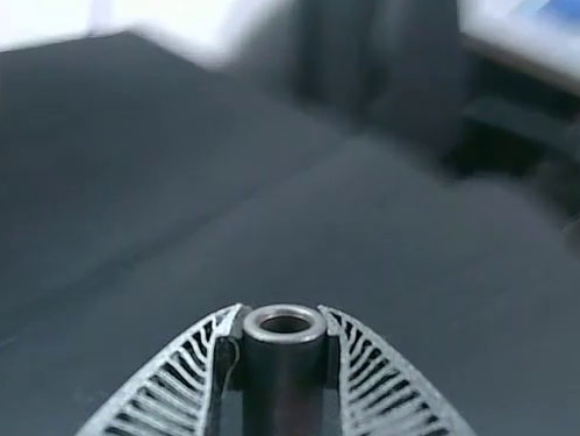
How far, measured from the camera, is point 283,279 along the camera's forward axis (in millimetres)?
344

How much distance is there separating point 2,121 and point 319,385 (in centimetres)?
41.6

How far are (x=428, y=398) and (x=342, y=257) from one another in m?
0.280

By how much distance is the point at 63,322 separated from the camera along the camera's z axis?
28.9 cm

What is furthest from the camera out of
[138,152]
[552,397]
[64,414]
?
[138,152]

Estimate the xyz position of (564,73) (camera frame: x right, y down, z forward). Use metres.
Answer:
(0.515, -0.271, 0.973)

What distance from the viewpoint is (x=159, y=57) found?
60.0 centimetres

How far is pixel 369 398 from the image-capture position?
95 millimetres

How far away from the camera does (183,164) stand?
0.431m

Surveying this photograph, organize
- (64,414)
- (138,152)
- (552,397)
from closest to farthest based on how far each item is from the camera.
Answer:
(64,414), (552,397), (138,152)

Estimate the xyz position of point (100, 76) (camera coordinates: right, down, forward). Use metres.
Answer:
(-0.185, -0.139, 0.535)

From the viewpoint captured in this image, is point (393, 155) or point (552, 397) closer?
point (552, 397)

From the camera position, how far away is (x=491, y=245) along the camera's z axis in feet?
1.358

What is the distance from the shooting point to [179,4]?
2.512ft

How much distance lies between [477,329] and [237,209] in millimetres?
190

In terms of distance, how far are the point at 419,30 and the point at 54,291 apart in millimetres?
674

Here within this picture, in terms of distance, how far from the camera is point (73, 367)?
26.8cm

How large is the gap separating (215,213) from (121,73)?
242 mm

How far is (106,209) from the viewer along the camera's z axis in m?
0.370

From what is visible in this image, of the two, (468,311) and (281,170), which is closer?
(468,311)

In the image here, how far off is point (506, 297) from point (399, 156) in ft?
0.627

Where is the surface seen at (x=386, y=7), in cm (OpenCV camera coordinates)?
(13.3, -28.9, 73.1)
